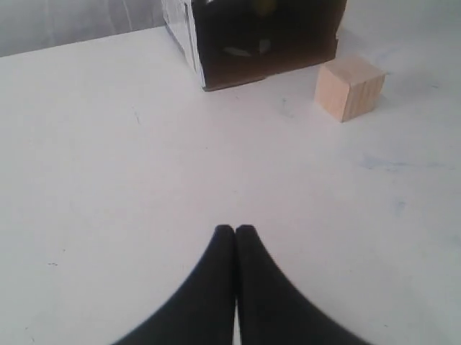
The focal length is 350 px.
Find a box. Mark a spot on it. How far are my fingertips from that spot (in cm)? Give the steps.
Where the fingertips would meet: pixel (234, 250), depth ≈ 12.0 cm
Box: pixel (216, 49), depth ≈ 52.1 cm
Forward = object depth − fingertip depth = 52.1 − 12.0 = 40.1 cm
Right of the fingertips ≈ -2.0 cm
Down from the fingertips ≈ -18.9 cm
Distance = √(forward² + right² + down²) = √(40.1² + (-2.0)² + (-18.9)²) = 44.4 cm
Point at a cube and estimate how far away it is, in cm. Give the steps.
Position in the image: (348, 88)
Edge pixels: (320, 69), (375, 105)
Span in the image = √((375 − 320)² + (105 − 69)²) = 66 px
Actual span ≈ 8.9 cm
Depth = focal length × actual span / span in the image = 350 × 8.9 / 66 = 47.2 cm
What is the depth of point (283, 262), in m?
0.337
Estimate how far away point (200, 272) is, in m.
0.086
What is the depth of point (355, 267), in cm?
33.3
